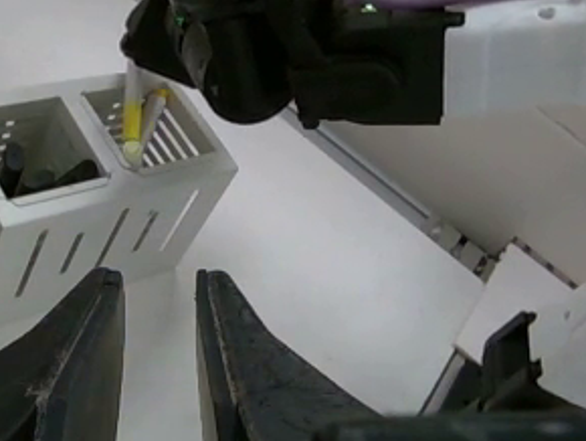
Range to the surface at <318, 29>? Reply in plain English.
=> Close to 0.404 m.
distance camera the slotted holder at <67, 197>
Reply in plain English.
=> About 0.478 m.
